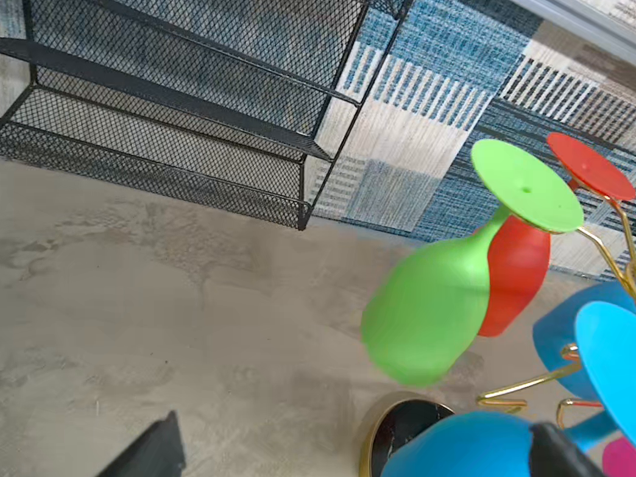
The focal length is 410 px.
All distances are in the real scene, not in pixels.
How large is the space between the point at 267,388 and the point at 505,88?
1.548ft

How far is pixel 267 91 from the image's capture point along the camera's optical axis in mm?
510

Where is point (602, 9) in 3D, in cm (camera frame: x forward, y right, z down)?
(46.5, 35.6, -26.8)

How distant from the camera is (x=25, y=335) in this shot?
39.7cm

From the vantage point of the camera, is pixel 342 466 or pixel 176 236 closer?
pixel 342 466

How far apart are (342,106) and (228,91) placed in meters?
0.147

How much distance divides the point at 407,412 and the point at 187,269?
0.290 metres

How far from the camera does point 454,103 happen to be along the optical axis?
553 mm

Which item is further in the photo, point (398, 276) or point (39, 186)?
point (39, 186)

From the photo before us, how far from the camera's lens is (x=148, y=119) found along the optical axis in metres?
0.515

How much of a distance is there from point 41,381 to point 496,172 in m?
0.397

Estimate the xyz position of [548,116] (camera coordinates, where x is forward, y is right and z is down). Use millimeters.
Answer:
(573, 345, -171)

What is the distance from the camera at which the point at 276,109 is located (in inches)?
20.67

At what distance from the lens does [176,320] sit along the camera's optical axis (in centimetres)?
45.2

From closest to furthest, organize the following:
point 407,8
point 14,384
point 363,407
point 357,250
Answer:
point 407,8, point 14,384, point 363,407, point 357,250

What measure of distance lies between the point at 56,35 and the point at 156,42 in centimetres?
9.9

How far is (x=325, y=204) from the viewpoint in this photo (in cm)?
65.6

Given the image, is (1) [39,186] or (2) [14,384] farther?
(1) [39,186]

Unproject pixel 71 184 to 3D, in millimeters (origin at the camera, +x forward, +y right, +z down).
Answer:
(525, -297, -64)

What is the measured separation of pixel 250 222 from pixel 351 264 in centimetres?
15.4

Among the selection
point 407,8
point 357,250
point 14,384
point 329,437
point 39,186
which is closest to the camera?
point 407,8

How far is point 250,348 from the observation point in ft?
1.503

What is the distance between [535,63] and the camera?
51.5 cm
